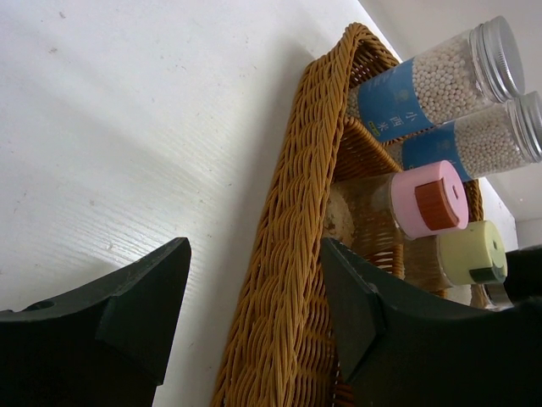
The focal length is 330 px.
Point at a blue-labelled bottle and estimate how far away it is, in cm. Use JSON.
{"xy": [471, 72], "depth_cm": 22.7}
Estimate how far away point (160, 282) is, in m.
0.11
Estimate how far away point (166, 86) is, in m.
0.22
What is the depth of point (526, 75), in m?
0.52
